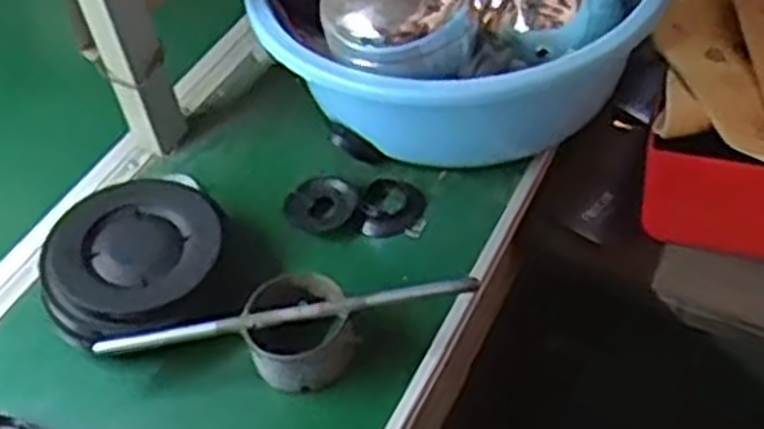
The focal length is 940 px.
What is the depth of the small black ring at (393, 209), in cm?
84.0
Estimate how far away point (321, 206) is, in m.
0.826
